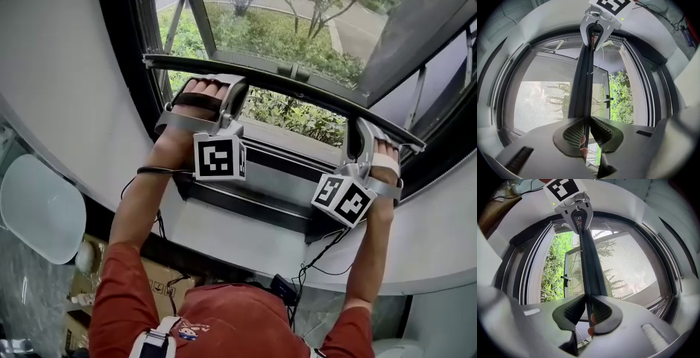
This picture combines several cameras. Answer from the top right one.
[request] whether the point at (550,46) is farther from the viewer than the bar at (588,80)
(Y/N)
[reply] Y.
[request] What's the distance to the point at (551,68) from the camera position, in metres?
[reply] 0.380 m.
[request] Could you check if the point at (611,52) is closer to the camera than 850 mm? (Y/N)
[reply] Y.
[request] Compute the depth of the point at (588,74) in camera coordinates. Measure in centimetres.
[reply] 12.2 cm.
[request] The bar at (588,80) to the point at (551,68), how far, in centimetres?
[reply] 43.2 cm.
